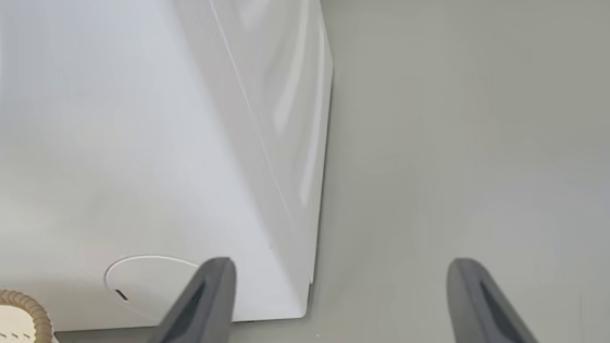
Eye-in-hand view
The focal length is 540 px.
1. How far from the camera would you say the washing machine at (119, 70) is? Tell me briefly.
Looks like 27.7 cm.
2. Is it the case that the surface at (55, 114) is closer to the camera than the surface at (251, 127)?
Yes
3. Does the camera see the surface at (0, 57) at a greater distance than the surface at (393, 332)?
No
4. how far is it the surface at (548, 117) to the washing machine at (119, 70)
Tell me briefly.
It comes to 45.8 cm.
